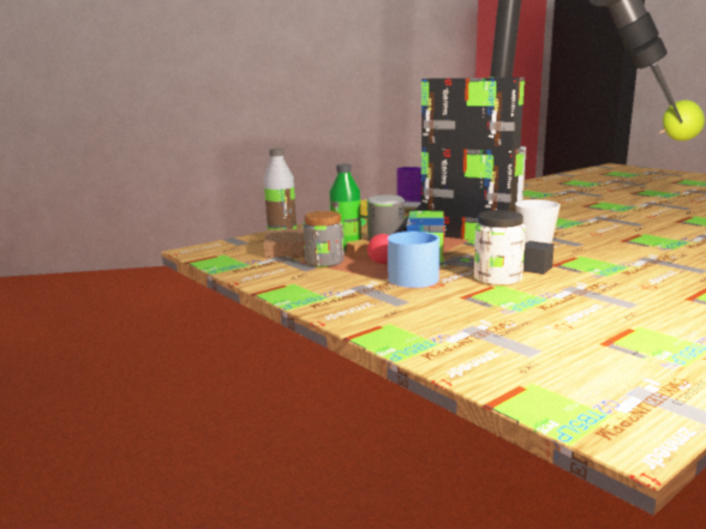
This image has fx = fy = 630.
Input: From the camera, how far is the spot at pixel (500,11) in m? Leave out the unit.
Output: 1.50
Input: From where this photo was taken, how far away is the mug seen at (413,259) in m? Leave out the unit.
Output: 1.05
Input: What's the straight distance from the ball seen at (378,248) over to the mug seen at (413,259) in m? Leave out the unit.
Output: 0.13
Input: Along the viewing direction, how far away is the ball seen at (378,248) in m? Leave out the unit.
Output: 1.17
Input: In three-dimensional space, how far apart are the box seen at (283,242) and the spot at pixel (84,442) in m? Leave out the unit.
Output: 1.25
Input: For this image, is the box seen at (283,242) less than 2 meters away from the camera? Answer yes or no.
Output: Yes
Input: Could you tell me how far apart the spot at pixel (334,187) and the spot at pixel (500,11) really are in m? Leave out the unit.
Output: 0.64
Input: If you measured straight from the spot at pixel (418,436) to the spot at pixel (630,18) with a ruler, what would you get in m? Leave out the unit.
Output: 1.37
